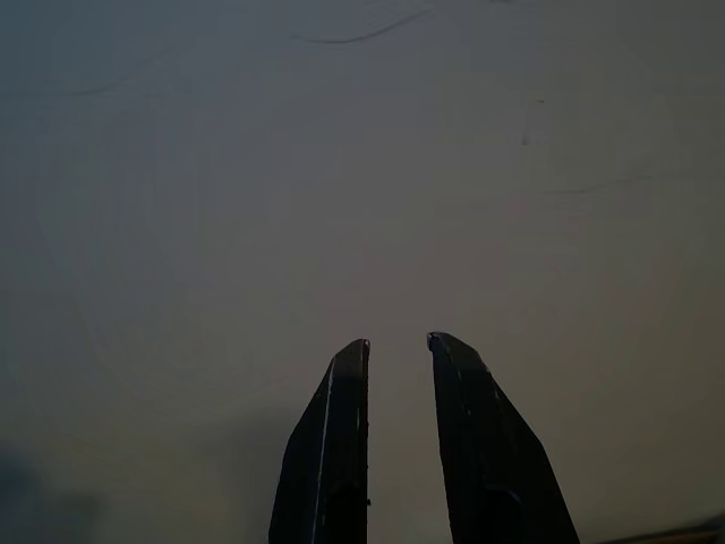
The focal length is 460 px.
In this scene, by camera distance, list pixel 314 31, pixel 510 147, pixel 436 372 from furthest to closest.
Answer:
pixel 510 147 → pixel 314 31 → pixel 436 372

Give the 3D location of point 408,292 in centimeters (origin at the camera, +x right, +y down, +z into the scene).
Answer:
(2.7, 1.8, 26.6)

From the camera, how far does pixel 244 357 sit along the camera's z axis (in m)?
0.279

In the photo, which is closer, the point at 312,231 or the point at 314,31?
the point at 314,31

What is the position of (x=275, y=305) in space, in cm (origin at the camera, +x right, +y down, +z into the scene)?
(-4.9, 2.4, 26.1)

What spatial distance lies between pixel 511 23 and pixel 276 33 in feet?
0.316

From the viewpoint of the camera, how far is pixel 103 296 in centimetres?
24.3

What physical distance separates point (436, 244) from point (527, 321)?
8.9cm

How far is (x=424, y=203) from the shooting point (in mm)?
236

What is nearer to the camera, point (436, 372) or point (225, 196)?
point (436, 372)

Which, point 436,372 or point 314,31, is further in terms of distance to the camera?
point 314,31

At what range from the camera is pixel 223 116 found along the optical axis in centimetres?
19.9

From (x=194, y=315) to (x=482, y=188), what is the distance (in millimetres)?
170

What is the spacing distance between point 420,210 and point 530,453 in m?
0.174

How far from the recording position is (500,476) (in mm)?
69

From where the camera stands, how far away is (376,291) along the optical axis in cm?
26.4

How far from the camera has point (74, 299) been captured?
242 millimetres

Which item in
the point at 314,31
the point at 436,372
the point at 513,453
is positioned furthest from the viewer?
the point at 314,31

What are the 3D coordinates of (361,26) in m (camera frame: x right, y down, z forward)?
(0.000, -0.095, 0.187)

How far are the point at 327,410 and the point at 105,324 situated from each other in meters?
0.221

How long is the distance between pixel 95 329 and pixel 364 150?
17.7 centimetres

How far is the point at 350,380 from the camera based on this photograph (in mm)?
85

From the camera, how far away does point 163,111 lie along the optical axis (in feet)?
0.640
